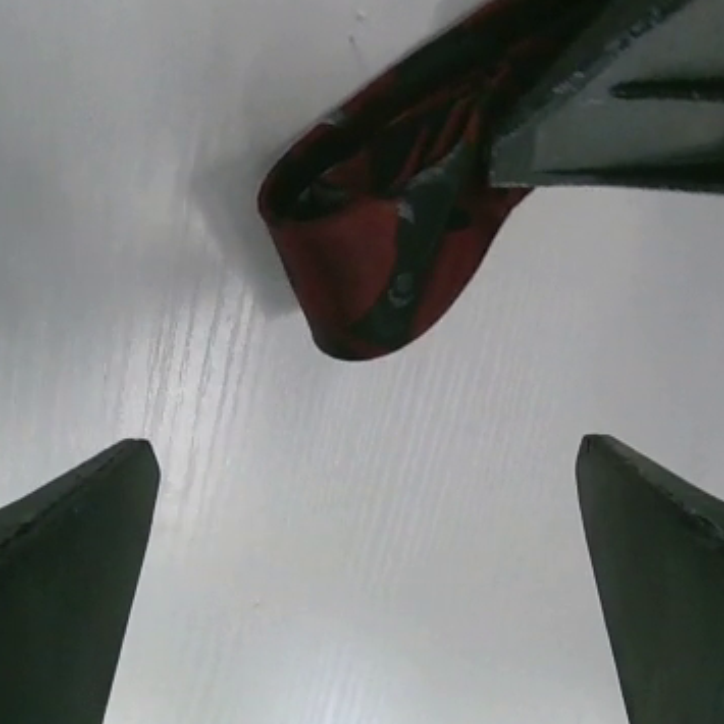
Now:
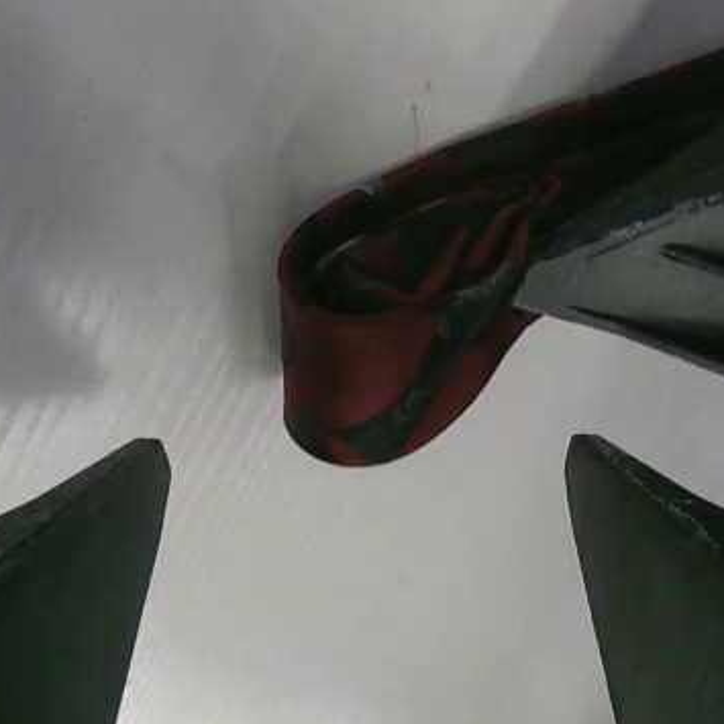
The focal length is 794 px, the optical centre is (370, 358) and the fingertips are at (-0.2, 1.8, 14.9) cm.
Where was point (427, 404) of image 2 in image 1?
[422, 287]
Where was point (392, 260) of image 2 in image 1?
[364, 174]
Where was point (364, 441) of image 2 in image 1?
[373, 332]
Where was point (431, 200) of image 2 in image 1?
[394, 117]
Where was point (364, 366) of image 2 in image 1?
[349, 262]
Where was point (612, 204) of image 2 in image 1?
[555, 67]
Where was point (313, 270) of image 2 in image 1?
[296, 201]
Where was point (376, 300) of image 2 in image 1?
[345, 204]
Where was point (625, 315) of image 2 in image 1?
[599, 165]
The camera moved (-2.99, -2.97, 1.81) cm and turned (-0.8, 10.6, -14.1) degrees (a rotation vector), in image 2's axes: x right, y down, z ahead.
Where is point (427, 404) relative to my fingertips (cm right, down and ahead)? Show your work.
Same point in image 1: (422, 287)
Lens distortion: small
Corrected for the turn = (422, 287) rotated by (0.8, -10.6, 14.1) degrees = (293, 272)
Disparity in x = 293 − 427 = -134 px
Pixels from centre = 293 − 370 = -77 px
Depth = (focal length × move right − pixels from centre × move ahead) ÷ disparity = (794 × (-2.99) − (-77) × 1.81) ÷ (-134) = (-2374.06 − (-139.37)) ÷ (-134) = -2234.69 ÷ (-134) = 16.7 cm
Right of the camera = (x − centre x) × depth ÷ focal length = (427 − 370) × 16.7 ÷ 794 = 1.2 cm
Down from the camera = (y − centre y) × depth ÷ focal length = (404 − 358) × 16.7 ÷ 794 = 1.0 cm
From the fingertips = (right, down, depth) − fingertips = (1.2, 1.0, 16.7) − (-0.2, 1.8, 14.9) = (1.4, -0.8, 1.8) cm
Between the fingers? no
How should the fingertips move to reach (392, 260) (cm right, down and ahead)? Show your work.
Same point in image 1: (364, 174)
Lens distortion: small
Corrected for the turn = (364, 174) rotated by (0.8, -10.6, 14.1) degrees = (264, 146)
Disparity in x = 264 − 392 = -128 px
Pixels from centre = 264 − 370 = -106 px
Depth = (focal length × move right − pixels from centre × move ahead) ÷ disparity = (794 × (-2.99) − (-106) × 1.81) ÷ (-128) = (-2374.06 − (-191.86)) ÷ (-128) = -2182.2 ÷ (-128) = 17.0 cm
Right of the camera = (x − centre x) × depth ÷ focal length = (392 − 370) × 17.0 ÷ 794 = 0.5 cm
Down from the camera = (y − centre y) × depth ÷ focal length = (260 − 358) × 17.0 ÷ 794 = -2.1 cm
From the fingertips = (right, down, depth) − fingertips = (0.5, -2.1, 17.0) − (-0.2, 1.8, 14.9) = (0.7, -3.9, 2.1) cm
Between the fingers? no
